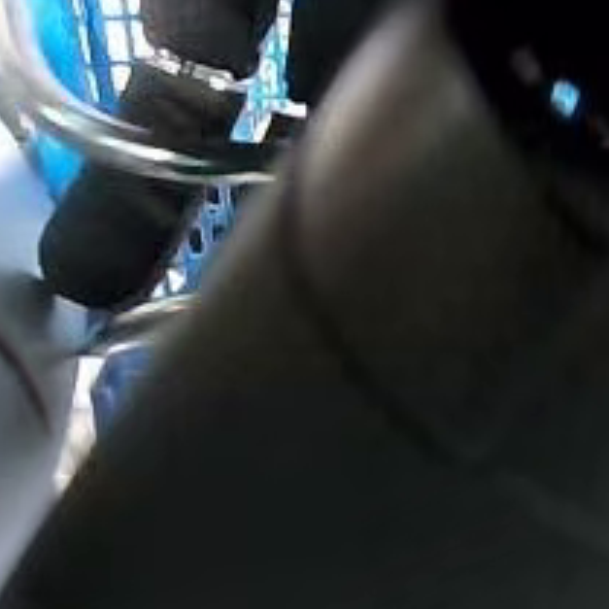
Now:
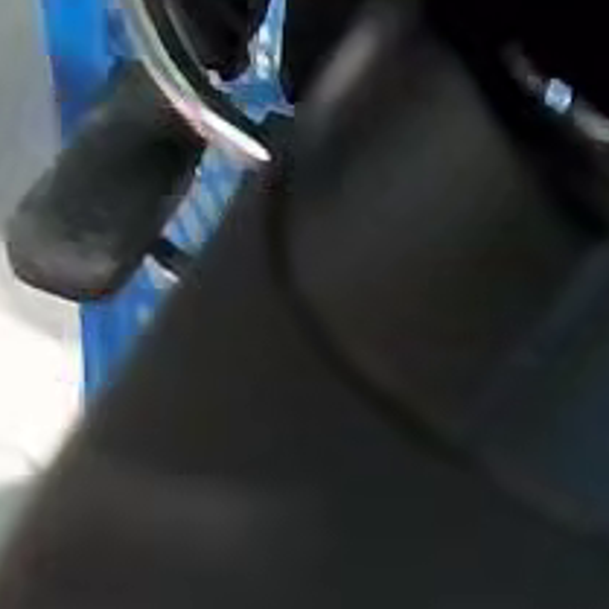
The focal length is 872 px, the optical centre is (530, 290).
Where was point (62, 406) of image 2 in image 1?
out of view
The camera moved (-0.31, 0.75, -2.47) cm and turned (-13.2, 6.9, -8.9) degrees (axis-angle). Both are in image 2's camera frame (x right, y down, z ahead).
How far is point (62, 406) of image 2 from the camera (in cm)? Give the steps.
In image 1: out of view, so can't triangulate
Depth ≈ 53.3 cm
